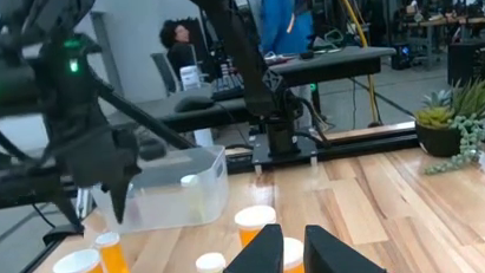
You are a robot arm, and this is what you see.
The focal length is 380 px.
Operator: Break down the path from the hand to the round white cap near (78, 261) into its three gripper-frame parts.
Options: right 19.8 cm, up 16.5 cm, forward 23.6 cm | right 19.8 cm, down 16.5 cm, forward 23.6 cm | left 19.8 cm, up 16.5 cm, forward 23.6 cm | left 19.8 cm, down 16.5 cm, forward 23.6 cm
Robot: left 19.8 cm, down 16.5 cm, forward 23.6 cm
